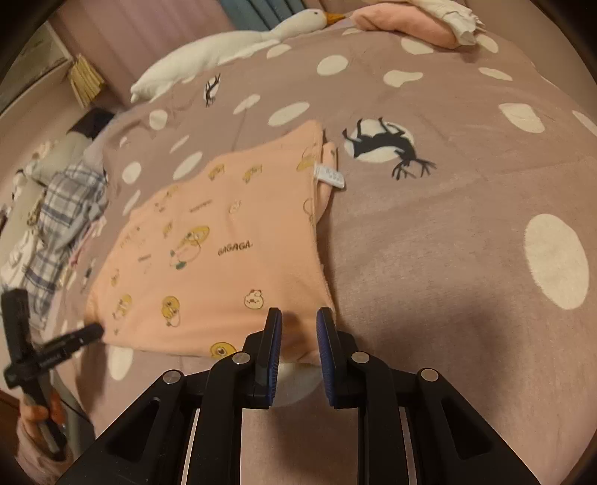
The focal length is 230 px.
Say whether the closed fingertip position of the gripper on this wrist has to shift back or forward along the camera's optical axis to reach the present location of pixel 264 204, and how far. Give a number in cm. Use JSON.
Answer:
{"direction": "forward", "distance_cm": 4.1}

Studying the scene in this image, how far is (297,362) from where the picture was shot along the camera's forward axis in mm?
116

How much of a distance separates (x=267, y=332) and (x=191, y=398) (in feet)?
0.141

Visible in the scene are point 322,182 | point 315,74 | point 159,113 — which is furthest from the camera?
point 159,113

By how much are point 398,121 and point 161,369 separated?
31.8 cm

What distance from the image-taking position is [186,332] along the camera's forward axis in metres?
0.151

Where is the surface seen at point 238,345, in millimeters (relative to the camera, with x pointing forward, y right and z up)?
(130, -36, -55)

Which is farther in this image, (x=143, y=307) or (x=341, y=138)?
(x=341, y=138)

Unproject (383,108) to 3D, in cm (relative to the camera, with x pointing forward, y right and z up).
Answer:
(20.9, 9.7, 16.7)

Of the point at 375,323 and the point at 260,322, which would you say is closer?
the point at 375,323

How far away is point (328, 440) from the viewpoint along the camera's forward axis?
0.293 feet

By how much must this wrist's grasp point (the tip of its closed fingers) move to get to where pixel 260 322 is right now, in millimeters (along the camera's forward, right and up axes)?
(3, -24, -3)

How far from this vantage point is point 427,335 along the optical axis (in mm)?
97

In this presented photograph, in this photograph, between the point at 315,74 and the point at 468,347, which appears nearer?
the point at 468,347

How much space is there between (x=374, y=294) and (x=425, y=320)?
32 millimetres

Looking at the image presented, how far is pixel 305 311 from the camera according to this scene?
4.96 inches

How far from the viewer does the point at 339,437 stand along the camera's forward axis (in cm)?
8.9

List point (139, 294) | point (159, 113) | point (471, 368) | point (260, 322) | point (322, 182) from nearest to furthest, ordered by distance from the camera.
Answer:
point (471, 368) < point (260, 322) < point (322, 182) < point (139, 294) < point (159, 113)

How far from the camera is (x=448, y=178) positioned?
0.446 ft

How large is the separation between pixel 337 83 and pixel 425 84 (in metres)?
0.151

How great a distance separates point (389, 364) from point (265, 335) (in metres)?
0.063

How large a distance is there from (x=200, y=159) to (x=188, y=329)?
0.995 ft

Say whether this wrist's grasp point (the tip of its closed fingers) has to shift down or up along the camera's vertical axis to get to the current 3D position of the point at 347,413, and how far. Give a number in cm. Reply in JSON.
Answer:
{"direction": "down", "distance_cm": 4.3}

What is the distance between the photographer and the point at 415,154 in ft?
0.524

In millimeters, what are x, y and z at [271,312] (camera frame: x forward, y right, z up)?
(111, -13, -27)

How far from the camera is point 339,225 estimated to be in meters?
0.154

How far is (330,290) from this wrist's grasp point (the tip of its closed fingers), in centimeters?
2.5
